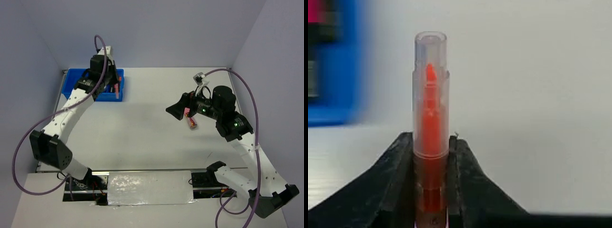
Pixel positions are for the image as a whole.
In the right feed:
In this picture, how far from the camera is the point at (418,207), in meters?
0.121 m.

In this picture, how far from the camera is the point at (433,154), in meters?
0.117 m.

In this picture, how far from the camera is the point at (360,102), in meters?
0.406 m.

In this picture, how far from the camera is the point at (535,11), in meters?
0.457 m.

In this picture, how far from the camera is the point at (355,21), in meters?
0.380 m.

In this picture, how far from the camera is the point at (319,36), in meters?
0.380 m.

